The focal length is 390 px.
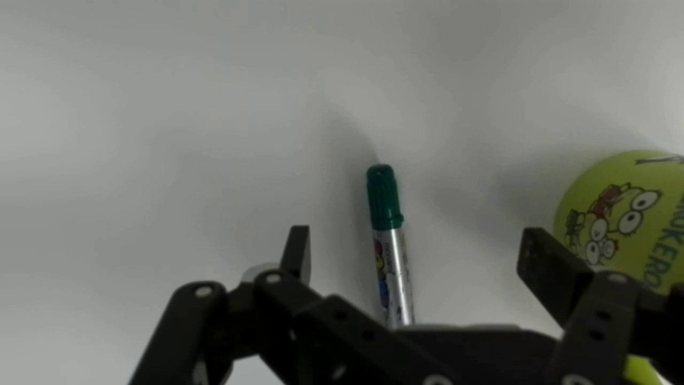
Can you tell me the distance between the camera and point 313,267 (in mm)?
233

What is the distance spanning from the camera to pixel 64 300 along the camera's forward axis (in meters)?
0.248

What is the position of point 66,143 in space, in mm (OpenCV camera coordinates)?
(-156, -29, 221)

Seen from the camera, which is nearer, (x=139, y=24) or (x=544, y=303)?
(x=544, y=303)

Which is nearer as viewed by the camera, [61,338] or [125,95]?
[125,95]

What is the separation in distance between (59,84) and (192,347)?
198 mm

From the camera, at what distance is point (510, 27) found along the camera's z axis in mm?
195

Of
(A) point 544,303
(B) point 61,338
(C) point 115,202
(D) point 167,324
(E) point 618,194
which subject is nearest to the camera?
(D) point 167,324

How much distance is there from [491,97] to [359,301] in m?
0.138

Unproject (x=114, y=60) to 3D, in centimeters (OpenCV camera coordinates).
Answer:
(-12.2, -7.1, 20.8)

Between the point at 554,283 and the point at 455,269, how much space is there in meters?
0.096

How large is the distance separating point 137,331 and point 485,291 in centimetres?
21.9

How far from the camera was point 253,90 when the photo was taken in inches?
8.20

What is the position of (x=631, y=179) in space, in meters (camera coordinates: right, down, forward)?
(0.129, -0.007, 0.177)

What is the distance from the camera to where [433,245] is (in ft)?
0.741

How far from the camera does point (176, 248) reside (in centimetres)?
23.4

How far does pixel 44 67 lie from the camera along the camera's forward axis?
0.211m

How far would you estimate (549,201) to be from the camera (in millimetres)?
216

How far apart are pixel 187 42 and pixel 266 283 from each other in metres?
0.151

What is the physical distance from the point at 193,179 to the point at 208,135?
0.089 ft

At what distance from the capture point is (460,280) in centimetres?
23.1

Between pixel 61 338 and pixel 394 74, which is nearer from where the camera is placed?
pixel 394 74

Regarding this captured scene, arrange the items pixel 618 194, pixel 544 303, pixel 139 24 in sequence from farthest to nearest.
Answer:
pixel 139 24, pixel 618 194, pixel 544 303
